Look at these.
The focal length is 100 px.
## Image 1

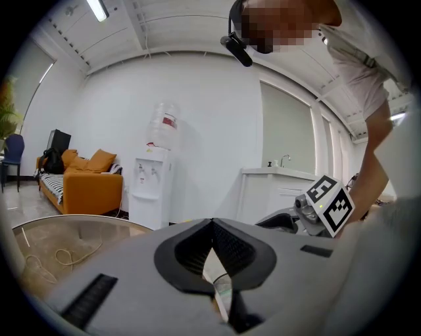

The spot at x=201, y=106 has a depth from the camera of 1.121 meters.
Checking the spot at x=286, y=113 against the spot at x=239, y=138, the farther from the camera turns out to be the spot at x=286, y=113.
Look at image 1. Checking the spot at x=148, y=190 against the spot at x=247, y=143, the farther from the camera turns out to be the spot at x=247, y=143.
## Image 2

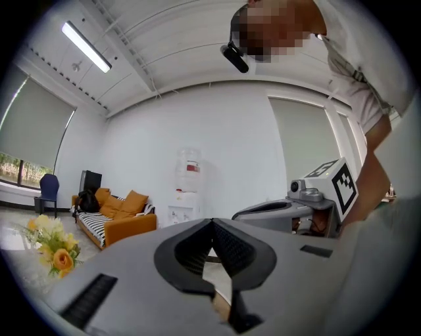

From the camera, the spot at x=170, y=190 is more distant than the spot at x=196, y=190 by 0.216 meters.
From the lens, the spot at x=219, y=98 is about 1.470 meters away.
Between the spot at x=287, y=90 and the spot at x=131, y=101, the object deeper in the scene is the spot at x=131, y=101.
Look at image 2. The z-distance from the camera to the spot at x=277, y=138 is 1.163 meters.
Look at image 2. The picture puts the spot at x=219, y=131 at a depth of 1.317 meters.
